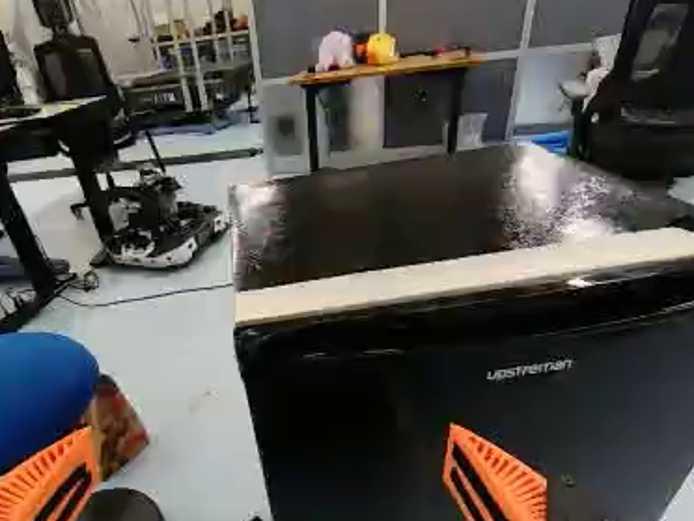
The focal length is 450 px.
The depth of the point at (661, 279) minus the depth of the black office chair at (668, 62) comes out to -4.5 feet.
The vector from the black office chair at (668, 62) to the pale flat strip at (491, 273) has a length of 5.8 feet.
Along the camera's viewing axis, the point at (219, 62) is 17.6 feet out.
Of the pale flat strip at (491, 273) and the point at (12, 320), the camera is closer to the pale flat strip at (491, 273).
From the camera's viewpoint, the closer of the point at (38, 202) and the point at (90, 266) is the point at (90, 266).
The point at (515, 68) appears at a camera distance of 10.3 feet.
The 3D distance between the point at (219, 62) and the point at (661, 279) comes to 18.7 feet.
